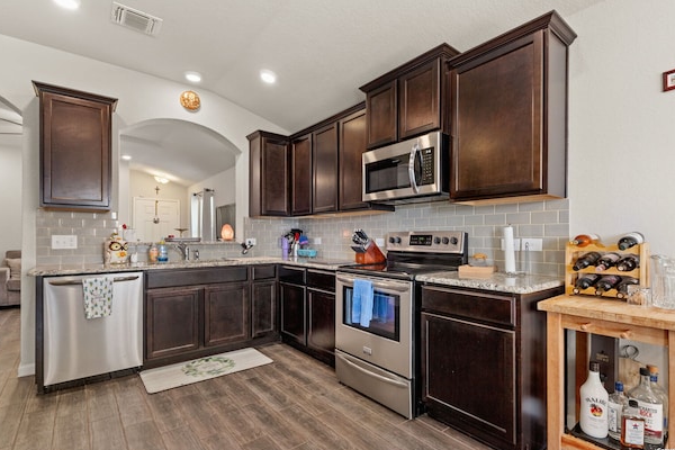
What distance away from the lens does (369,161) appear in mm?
2921

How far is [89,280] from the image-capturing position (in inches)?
109

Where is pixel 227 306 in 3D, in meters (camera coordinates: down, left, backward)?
(0.81, 1.09, -3.48)

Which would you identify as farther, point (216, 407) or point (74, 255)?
point (74, 255)

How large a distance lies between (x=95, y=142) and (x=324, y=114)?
7.34 ft

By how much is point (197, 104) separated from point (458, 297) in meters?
3.49

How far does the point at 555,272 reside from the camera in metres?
2.18

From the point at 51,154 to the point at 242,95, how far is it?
6.27 ft

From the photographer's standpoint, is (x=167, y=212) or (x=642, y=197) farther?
(x=167, y=212)

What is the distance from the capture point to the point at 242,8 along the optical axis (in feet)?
8.57

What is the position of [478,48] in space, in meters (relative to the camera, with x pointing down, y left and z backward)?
(-1.13, -0.90, -2.18)

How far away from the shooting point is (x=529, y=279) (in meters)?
2.01

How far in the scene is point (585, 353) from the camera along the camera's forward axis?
2007mm

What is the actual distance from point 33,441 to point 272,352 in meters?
1.83

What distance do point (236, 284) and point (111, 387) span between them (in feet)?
4.18

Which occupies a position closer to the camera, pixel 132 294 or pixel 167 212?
pixel 132 294

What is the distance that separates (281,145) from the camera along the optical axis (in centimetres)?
426

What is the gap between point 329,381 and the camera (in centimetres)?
280

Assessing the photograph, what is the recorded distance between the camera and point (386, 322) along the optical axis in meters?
2.41

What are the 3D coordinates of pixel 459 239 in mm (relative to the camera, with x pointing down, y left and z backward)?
(108, -942, -2645)

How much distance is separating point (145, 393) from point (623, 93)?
374cm

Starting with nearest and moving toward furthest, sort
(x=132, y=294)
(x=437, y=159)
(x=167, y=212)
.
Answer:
1. (x=437, y=159)
2. (x=132, y=294)
3. (x=167, y=212)

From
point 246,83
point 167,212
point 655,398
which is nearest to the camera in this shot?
point 655,398
